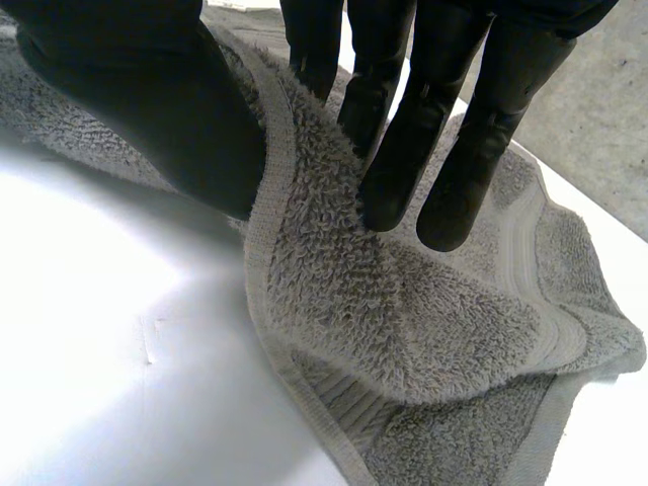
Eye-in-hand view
Estimate the distance that separates the spot at pixel (626, 252) and the spot at pixel (605, 199). [cm] Return JSON. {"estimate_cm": 10.5}
Can you tell how far the spot at pixel (591, 212) is from the camera (cm)? Return JSON. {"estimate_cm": 53.3}
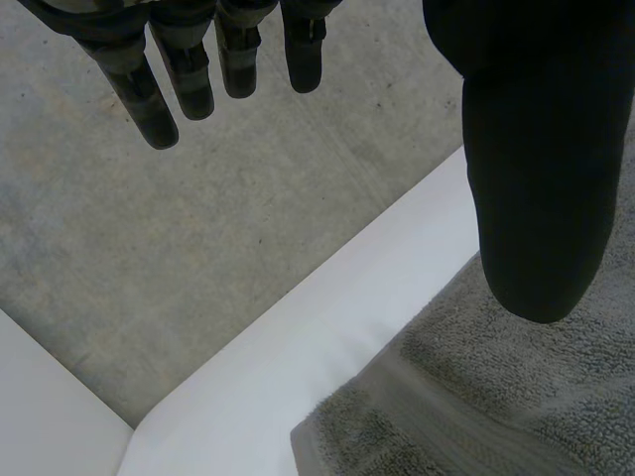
Estimate the distance that separates the spot at pixel (175, 452) and the spot at pixel (70, 391). [cm] Return JSON. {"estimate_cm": 22.5}
Can you tell how far the spot at pixel (74, 340) is from the camera (cm)? Return JSON. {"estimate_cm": 61.2}
